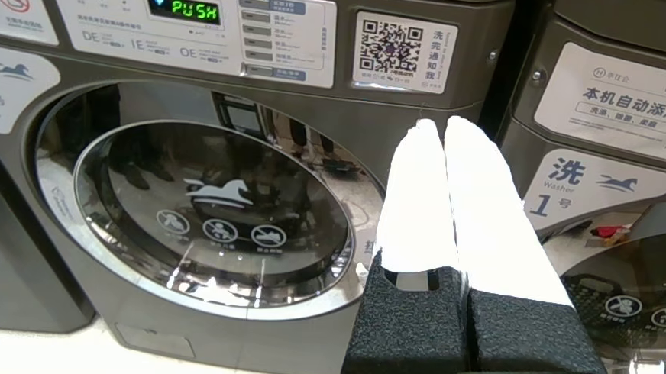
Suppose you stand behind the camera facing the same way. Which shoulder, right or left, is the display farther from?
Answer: right
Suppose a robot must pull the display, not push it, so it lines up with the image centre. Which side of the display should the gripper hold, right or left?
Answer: right
